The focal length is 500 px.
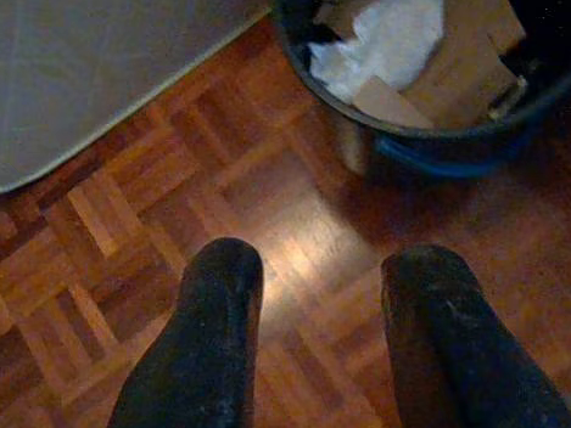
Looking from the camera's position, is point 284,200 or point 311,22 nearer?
point 311,22

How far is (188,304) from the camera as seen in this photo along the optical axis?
0.251 ft

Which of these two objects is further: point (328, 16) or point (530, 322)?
point (530, 322)

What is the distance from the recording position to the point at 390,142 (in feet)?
1.505

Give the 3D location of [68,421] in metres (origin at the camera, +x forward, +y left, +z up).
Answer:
(0.694, 0.317, -0.303)

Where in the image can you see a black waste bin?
[441,136]

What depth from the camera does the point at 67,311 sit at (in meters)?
0.727

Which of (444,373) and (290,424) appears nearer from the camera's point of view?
(444,373)

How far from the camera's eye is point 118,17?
0.637 metres

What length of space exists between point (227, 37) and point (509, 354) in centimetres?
78.6

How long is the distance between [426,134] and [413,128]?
0.041ft

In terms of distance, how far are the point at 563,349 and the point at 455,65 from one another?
0.407 m

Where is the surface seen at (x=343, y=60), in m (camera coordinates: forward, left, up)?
(0.569, -0.066, 0.176)

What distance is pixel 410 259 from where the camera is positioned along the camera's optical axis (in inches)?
3.68

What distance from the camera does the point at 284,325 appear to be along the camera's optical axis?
2.262 feet

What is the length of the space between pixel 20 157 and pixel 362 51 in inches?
20.94

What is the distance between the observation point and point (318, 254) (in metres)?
0.702

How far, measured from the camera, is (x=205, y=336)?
0.067 meters
